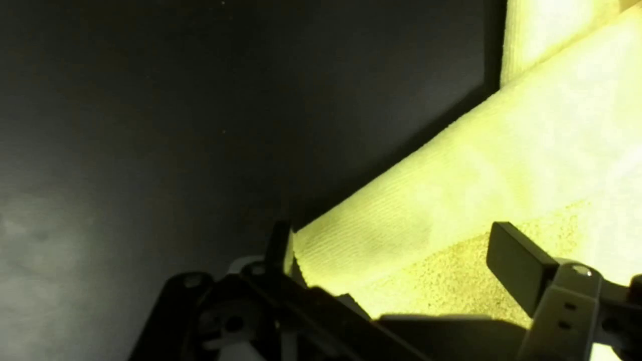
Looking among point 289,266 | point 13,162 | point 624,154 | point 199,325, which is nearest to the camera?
point 199,325

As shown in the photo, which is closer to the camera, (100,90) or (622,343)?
(622,343)

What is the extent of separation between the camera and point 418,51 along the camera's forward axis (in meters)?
0.193

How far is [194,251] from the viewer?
181mm

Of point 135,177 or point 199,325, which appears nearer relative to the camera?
point 199,325

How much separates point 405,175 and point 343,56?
0.223ft

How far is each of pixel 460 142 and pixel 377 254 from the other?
7.1cm

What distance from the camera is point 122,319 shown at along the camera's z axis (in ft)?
0.582

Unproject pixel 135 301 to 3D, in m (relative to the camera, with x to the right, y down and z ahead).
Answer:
(-0.090, 0.057, 0.178)

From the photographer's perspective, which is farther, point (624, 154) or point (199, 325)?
point (624, 154)

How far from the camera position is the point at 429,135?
19.7cm

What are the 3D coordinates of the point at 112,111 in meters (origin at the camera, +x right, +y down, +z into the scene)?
(-0.098, -0.033, 0.171)

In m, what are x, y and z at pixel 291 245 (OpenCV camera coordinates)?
(-0.012, 0.024, 0.143)

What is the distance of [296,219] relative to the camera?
188 millimetres

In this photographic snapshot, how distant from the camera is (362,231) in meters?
0.182

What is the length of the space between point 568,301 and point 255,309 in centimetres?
8.4

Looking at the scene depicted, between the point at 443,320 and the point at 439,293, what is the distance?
0.110 meters

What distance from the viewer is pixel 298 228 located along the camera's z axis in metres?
0.188

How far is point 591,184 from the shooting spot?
0.194 metres

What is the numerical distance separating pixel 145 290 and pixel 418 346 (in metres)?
0.143

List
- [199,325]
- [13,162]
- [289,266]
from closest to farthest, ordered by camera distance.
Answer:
[199,325] → [289,266] → [13,162]

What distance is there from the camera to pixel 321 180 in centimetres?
18.9

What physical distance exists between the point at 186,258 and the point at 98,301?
0.146 feet
